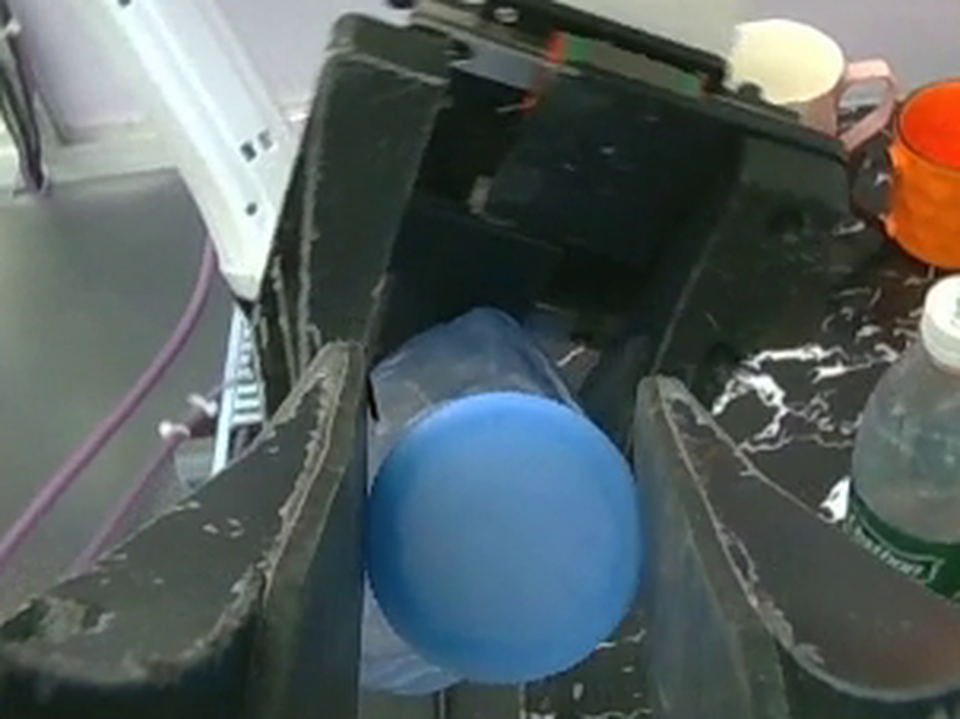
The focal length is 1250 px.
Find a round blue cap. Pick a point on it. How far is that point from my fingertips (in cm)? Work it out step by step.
Where the fingertips would meet: at (517, 391), depth ≈ 14.9 cm
Round blue cap: at (502, 517), depth ≈ 13.2 cm
Ahead = object depth - fingertip depth = 13.2 - 14.9 = -1.7 cm
Right of the fingertips ≈ -0.1 cm
Down from the fingertips ≈ 1.1 cm
Total distance = √(ahead² + right² + down²) = √((-1.7)² + (-0.1)² + 1.1²) = 2.0 cm
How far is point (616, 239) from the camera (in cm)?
25.6
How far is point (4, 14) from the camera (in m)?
0.84
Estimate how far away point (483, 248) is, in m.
0.26
